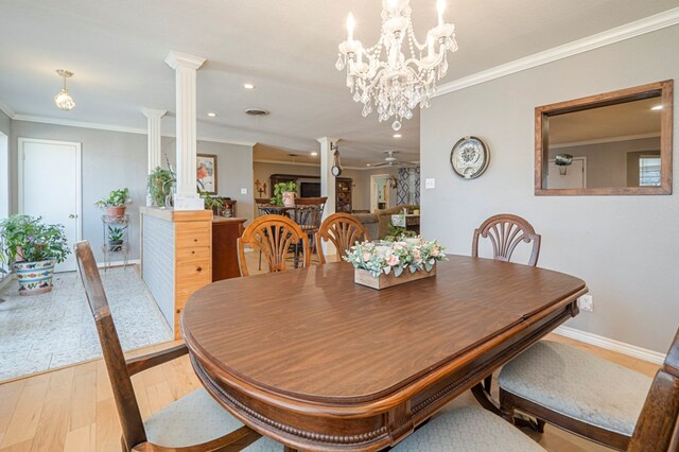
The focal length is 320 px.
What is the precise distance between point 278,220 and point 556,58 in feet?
8.66

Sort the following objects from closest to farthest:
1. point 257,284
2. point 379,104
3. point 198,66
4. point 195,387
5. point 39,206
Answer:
point 257,284
point 195,387
point 379,104
point 198,66
point 39,206

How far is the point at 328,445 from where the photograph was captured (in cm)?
62

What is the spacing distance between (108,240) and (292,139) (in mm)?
3694

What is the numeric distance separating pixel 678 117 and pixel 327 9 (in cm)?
242

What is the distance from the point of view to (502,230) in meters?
2.13

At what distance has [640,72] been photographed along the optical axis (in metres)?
2.28

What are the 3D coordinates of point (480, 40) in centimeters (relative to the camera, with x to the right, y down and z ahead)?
(109, -144, 251)

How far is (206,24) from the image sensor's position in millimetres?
2291

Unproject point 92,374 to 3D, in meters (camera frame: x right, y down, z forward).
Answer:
(-1.61, 0.96, 2.11)

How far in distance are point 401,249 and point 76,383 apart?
216cm

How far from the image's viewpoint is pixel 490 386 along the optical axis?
182cm

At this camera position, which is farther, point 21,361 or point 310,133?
point 310,133

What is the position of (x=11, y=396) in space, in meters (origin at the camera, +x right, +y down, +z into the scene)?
(-1.88, 0.97, 1.85)

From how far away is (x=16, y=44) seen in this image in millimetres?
2596

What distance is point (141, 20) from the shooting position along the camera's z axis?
225 centimetres

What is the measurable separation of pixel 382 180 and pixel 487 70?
28.6ft

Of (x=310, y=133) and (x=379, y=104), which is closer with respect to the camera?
(x=379, y=104)

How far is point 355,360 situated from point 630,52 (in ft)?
9.91

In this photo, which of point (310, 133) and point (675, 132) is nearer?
point (675, 132)

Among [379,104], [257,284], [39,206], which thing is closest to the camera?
[257,284]

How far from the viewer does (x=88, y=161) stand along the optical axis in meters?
5.21

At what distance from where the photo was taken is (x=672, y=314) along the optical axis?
220 cm
